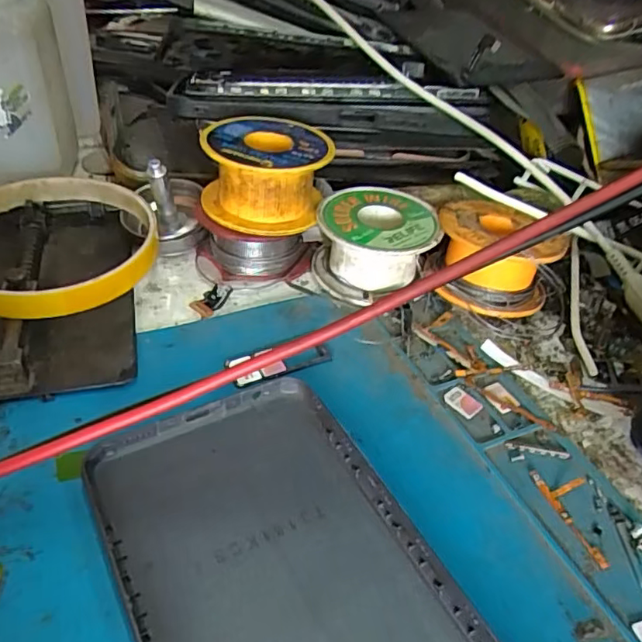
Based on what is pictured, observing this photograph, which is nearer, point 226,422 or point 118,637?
point 118,637

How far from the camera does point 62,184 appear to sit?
0.257m

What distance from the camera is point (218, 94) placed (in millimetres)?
273

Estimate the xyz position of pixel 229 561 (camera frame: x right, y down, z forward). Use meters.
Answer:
(-0.024, 0.064, 0.154)

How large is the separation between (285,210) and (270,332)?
51 millimetres

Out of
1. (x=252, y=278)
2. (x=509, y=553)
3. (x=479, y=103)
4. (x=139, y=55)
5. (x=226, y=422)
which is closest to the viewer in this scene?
(x=509, y=553)

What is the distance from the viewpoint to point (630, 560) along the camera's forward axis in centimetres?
16.6

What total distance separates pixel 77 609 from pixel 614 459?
17.1 cm

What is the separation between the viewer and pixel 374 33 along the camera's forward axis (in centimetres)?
30.5

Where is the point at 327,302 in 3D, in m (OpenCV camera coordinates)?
(0.003, -0.008, 0.244)

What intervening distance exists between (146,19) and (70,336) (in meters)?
0.239

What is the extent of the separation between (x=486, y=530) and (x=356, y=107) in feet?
0.662

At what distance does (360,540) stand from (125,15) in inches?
14.20

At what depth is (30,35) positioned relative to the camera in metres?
0.248

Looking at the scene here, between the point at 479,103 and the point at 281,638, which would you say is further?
the point at 479,103

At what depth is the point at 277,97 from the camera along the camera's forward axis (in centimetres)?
27.3

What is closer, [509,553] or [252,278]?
[509,553]

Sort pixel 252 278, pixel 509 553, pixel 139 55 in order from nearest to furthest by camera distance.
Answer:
pixel 509 553
pixel 252 278
pixel 139 55

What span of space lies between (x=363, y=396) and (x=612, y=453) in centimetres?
8.8

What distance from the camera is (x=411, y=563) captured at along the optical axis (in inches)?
6.25

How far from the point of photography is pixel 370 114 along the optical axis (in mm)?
284

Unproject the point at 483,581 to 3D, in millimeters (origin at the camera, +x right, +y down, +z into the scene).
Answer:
(44, 70, 155)

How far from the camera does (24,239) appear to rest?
0.833 ft
